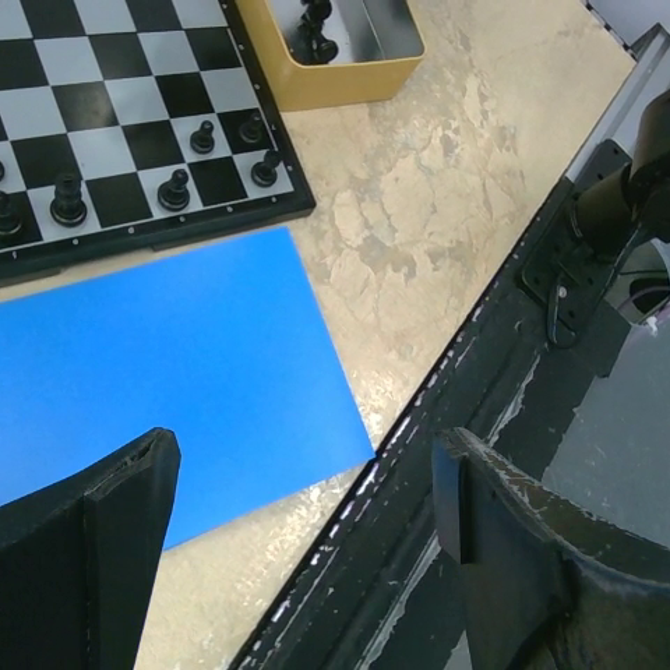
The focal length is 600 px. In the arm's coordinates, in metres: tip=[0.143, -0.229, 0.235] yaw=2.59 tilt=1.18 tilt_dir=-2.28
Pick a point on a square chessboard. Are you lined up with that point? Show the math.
Square chessboard: pixel (106, 91)
Where the gripper would land if lowered straight down: (186, 495)
Error right in the image: about -0.073 m
Error up in the image: about 0.238 m
Image right, in the arm's axes = (cos(yaw), sin(yaw)) = (cos(2.59), sin(2.59)) = (-0.852, 0.524)
Image up, in the arm's axes = (-sin(yaw), cos(yaw)) = (-0.524, -0.852)
Move = error right * image right + error up * image up = -0.073 * (-0.852, 0.524) + 0.238 * (-0.524, -0.852) = (-0.063, -0.241) m
Target = tip + move = (0.143, -0.229) + (-0.063, -0.241) = (0.080, -0.470) m
Distance to move = sqrt((-0.063)^2 + (-0.241)^2) = 0.249 m
Lined up (within 0.02 m)? 0.249 >= 0.02, so no
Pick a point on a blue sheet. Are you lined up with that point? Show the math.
Blue sheet: pixel (180, 345)
Where the gripper would land if lowered straight down: (186, 495)
Error right in the image: about -0.011 m
Error up in the image: about 0.087 m
Image right, in the arm's axes = (cos(yaw), sin(yaw)) = (cos(2.59), sin(2.59)) = (-0.852, 0.524)
Image up, in the arm's axes = (-sin(yaw), cos(yaw)) = (-0.524, -0.852)
Move = error right * image right + error up * image up = -0.011 * (-0.852, 0.524) + 0.087 * (-0.524, -0.852) = (-0.036, -0.080) m
Target = tip + move = (0.143, -0.229) + (-0.036, -0.080) = (0.107, -0.309) m
Distance to move = sqrt((-0.036)^2 + (-0.080)^2) = 0.088 m
Lined up (within 0.02 m)? 0.088 >= 0.02, so no
